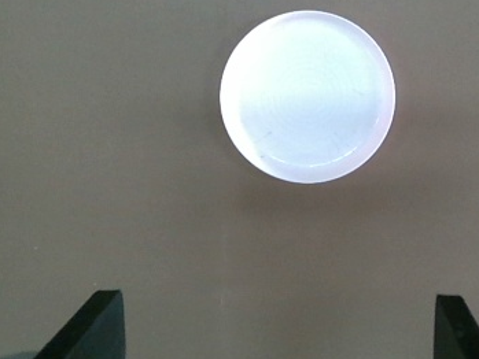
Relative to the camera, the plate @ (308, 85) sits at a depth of 0.572 m.
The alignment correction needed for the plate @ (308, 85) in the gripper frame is 0.003 m to the right and 0.043 m up.
